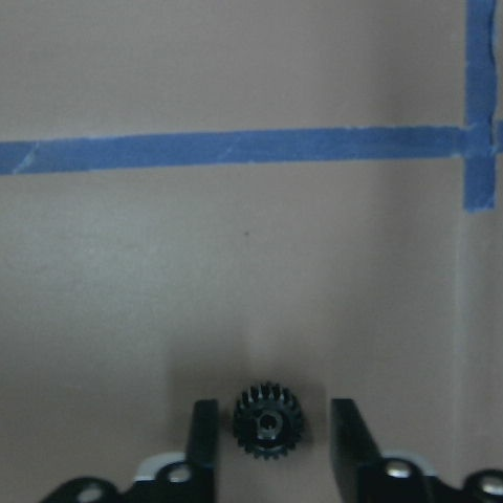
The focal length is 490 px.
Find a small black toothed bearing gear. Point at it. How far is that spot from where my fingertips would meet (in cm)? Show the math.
Where the fingertips would meet: at (274, 427), depth ≈ 16.0 cm
Small black toothed bearing gear: at (267, 416), depth ≈ 15.3 cm
Ahead = object depth − fingertip depth = 15.3 − 16.0 = -0.7 cm
Right of the fingertips ≈ -0.3 cm
Down from the fingertips ≈ -0.6 cm
Straight-line distance = √(ahead² + right² + down²) = √((-0.7)² + (-0.3)² + (-0.6)²) = 1.0 cm
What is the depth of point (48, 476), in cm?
16.1
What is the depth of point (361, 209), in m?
0.151
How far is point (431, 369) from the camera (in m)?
0.157
